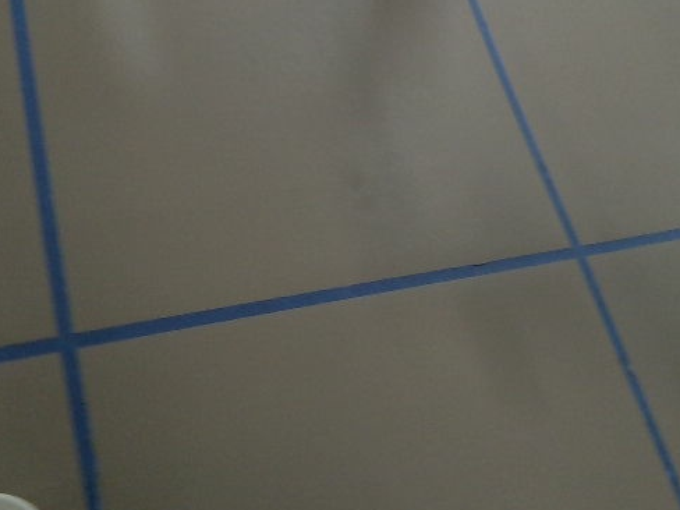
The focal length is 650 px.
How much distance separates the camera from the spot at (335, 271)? around 477 mm
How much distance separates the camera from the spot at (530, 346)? around 495 mm
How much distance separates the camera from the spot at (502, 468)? around 453 mm
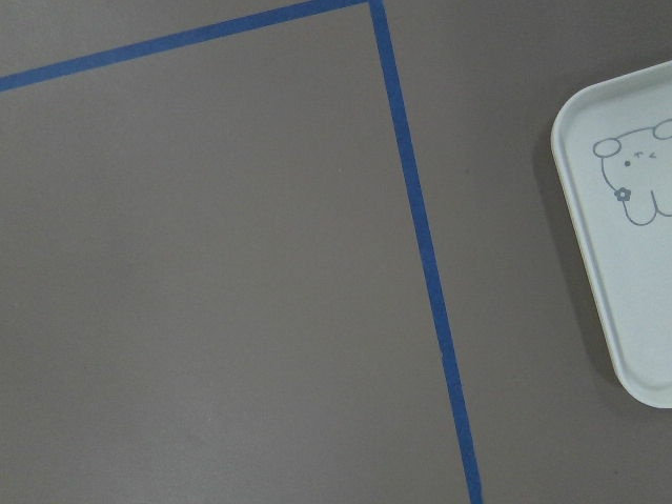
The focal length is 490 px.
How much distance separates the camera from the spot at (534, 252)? around 335 mm
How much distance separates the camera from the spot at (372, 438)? around 349 mm
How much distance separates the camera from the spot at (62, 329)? around 357 mm
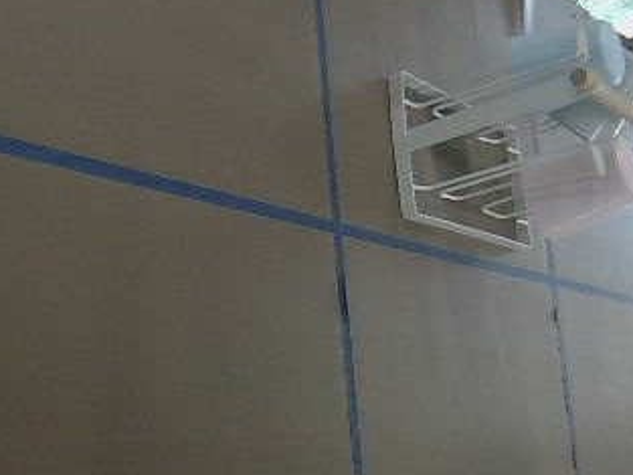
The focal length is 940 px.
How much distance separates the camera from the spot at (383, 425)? around 728 mm
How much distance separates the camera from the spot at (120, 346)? around 530 mm
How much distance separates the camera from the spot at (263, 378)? around 626 mm
